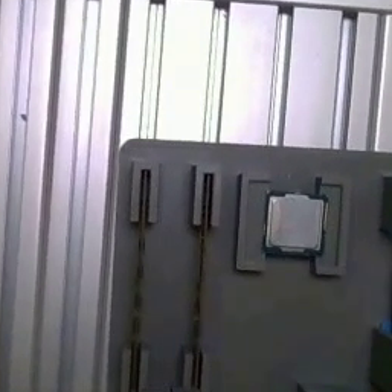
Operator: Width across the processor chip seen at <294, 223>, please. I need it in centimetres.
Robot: about 3.3 centimetres
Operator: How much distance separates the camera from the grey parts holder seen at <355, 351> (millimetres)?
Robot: about 366 millimetres
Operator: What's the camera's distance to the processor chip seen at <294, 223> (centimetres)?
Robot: about 35.2 centimetres
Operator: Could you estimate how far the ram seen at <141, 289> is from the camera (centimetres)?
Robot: about 36.5 centimetres
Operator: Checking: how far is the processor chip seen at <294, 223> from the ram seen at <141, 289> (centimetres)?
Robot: about 9.9 centimetres
